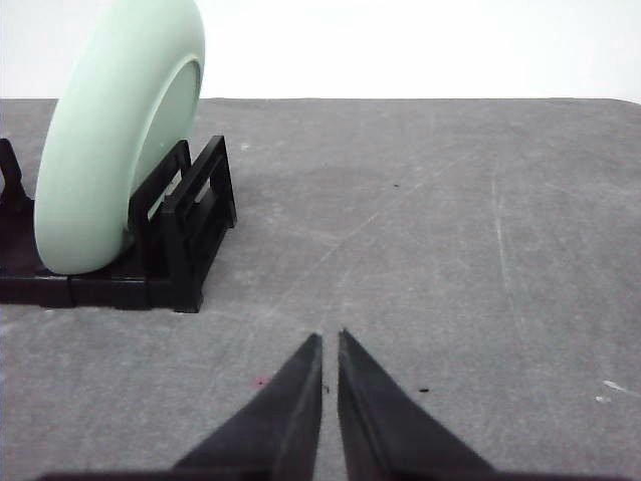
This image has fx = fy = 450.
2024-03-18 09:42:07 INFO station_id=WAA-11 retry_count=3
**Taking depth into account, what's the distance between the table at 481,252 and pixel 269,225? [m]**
Approx. 0.175 meters.

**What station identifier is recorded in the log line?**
The recorded station identifier is WAA-11.

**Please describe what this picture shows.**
A pale green, rounded dish stands on its edge in a black rack at the left of a worn grey surface, with the dark tips of a gripper visible at the bottom.

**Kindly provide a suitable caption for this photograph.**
A pale green dish held upright in a black rack.

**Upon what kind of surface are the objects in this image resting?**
They are resting on a flat, grey surface with scratches and marks.

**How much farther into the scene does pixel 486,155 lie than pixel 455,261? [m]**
Approx. 0.164 meters.

